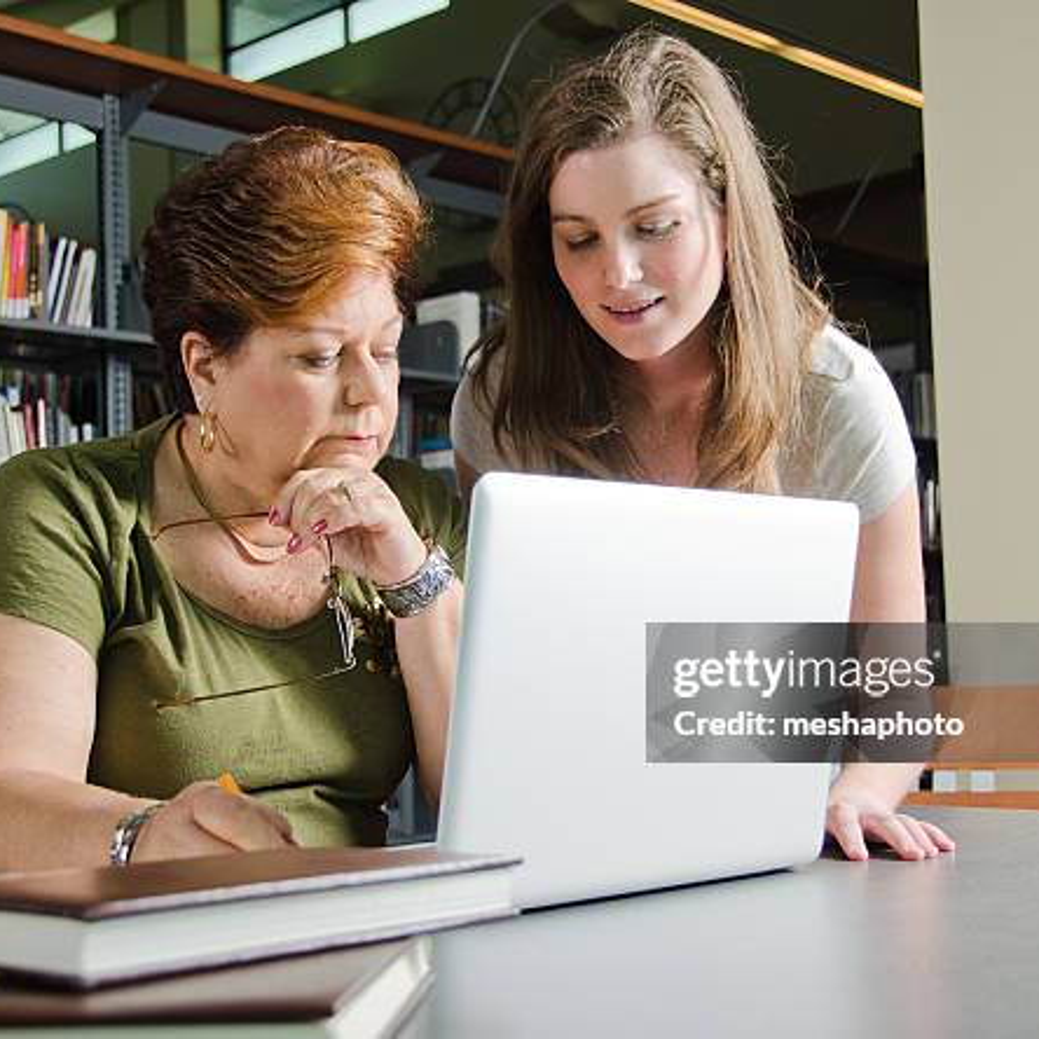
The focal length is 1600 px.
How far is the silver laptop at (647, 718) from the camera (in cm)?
93.8
